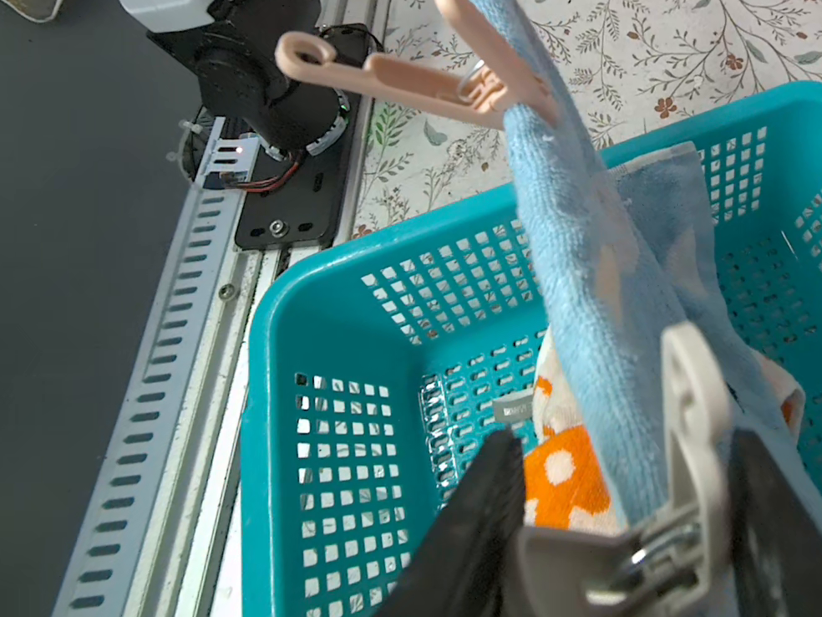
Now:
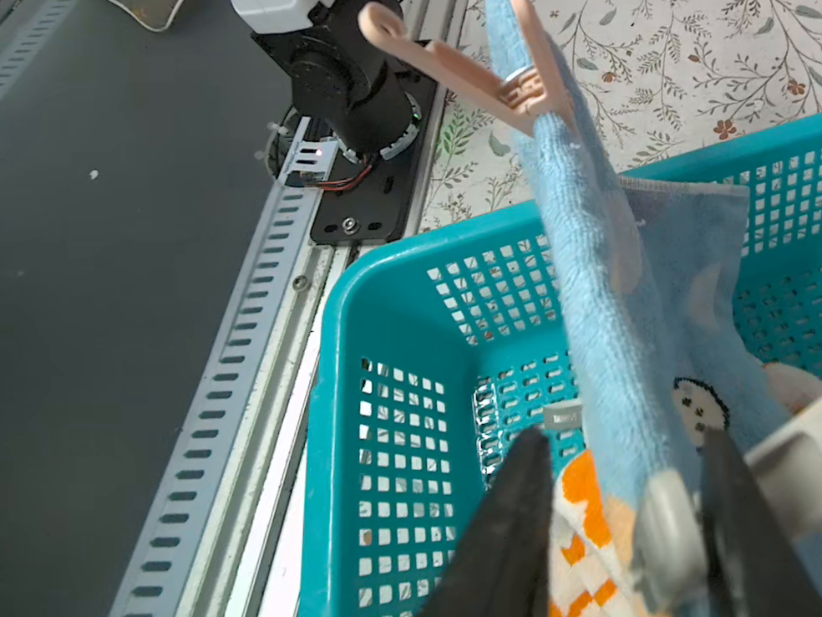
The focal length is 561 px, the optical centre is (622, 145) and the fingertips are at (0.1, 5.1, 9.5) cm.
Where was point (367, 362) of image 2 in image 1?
[303, 377]
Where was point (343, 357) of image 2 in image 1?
[275, 377]
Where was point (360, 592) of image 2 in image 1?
[307, 614]
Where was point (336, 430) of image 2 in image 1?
[272, 455]
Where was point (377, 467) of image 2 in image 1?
[319, 484]
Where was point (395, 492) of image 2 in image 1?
[341, 506]
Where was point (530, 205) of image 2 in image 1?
[476, 200]
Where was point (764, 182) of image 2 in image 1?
[704, 164]
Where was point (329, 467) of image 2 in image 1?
[267, 494]
